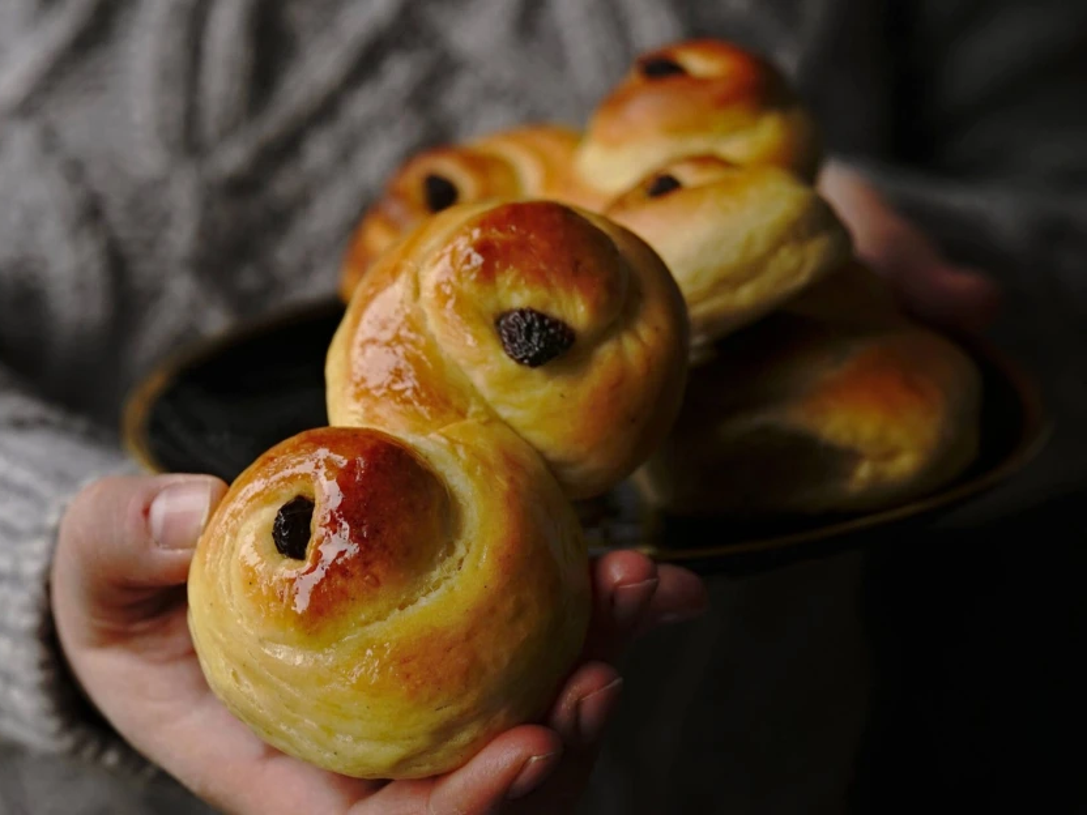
- Which is further into the scene, the golden brown bun at pixel (442, 494) or the dark plate at pixel (292, 396)?
A: the golden brown bun
B: the dark plate
- B
- Which is further into the scene, the spot at pixel (511, 581) or the spot at pixel (873, 404)?
A: the spot at pixel (511, 581)
B: the spot at pixel (873, 404)
- B
- Which is further into the scene, the spot at pixel (968, 294) or the spot at pixel (403, 575)?
A: the spot at pixel (968, 294)
B: the spot at pixel (403, 575)
- A
- So how far is the dark plate at pixel (292, 396) from the golden brown bun at pixel (442, 494)?
A: 0.210 m
B: 0.109 m
C: 0.057 m
- B
